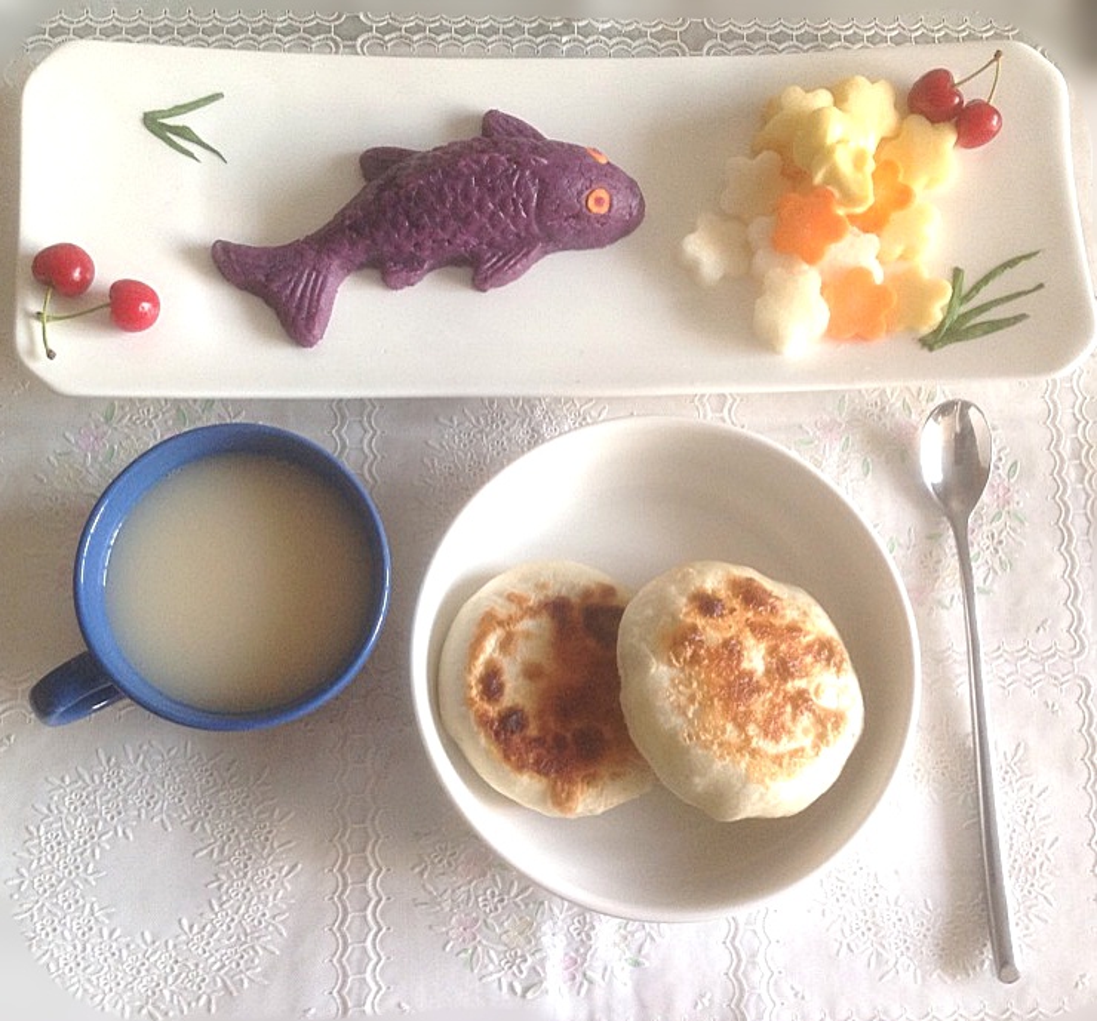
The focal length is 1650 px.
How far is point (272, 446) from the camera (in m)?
0.531
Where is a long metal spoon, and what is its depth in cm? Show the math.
Location: (956, 498)
Opposite edges: (952, 400), (1005, 978)
Apparent span = √((1005 − 952)² + (978 − 400)²) = 580 px
True span ≈ 20.6 cm
Depth = focal length × true span / apparent span = 1650 × 20.6 / 580 = 58.6 cm
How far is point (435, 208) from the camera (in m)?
0.565
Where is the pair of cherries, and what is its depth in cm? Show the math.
Location: (77, 282)
Opposite edges: (31, 267), (157, 317)
Apparent span = √((157 − 31)² + (317 − 267)²) = 136 px
True span ≈ 4.5 cm
Depth = focal length × true span / apparent span = 1650 × 4.5 / 136 = 54.6 cm
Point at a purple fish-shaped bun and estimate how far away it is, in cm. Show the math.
Location: (443, 220)
Opposite edges: (227, 279), (627, 175)
Apparent span = √((627 − 227)² + (279 − 175)²) = 413 px
True span ≈ 14.3 cm
Depth = focal length × true span / apparent span = 1650 × 14.3 / 413 = 57.1 cm
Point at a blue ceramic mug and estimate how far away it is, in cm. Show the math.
Location: (95, 574)
Opposite edges: (33, 701), (362, 485)
Apparent span = √((362 − 33)² + (701 − 485)²) = 394 px
True span ≈ 12.3 cm
Depth = focal length × true span / apparent span = 1650 × 12.3 / 394 = 51.5 cm
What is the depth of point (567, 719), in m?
0.524
